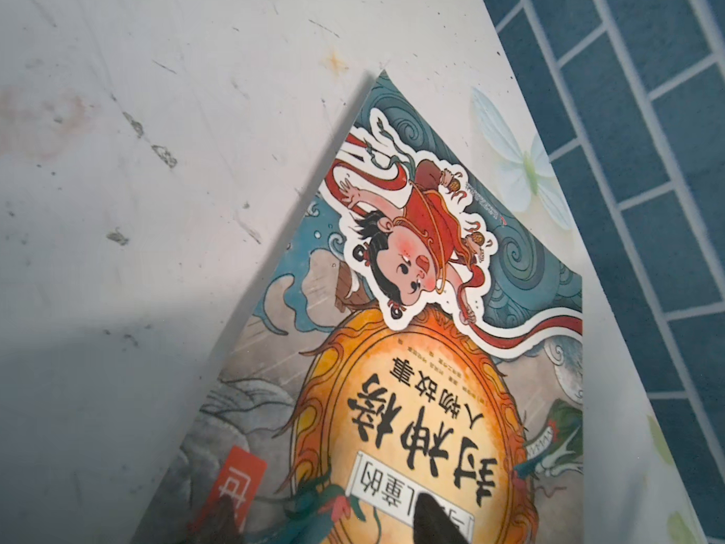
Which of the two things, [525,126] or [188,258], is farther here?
[525,126]

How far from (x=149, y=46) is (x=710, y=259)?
38.1cm

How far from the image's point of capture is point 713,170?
28.9 cm

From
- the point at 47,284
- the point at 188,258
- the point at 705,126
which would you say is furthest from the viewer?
the point at 705,126

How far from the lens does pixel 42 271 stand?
3.28 inches

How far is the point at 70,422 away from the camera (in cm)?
7.7

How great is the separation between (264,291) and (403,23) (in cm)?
18.8

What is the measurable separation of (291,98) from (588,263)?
24.3 centimetres

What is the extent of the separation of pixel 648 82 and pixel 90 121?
36.8 cm

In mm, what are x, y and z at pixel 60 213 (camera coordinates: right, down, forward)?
(-85, -15, 90)

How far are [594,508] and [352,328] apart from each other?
6.86 inches

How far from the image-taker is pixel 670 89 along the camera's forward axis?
298 millimetres

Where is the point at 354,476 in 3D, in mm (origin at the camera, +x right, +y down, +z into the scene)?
(-3, 66, 116)

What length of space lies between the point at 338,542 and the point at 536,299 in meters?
0.169

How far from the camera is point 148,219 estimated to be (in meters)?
0.103

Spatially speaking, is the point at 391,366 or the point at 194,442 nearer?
the point at 194,442

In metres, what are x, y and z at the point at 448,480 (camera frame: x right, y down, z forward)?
(0.034, 0.079, 0.140)

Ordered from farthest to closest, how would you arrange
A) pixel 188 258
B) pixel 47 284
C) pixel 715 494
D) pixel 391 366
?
pixel 715 494 > pixel 391 366 > pixel 188 258 > pixel 47 284

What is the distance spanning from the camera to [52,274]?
0.277ft

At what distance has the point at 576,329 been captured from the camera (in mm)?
235

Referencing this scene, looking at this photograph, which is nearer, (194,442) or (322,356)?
(194,442)

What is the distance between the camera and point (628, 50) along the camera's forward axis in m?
0.311

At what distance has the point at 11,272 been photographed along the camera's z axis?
0.260ft
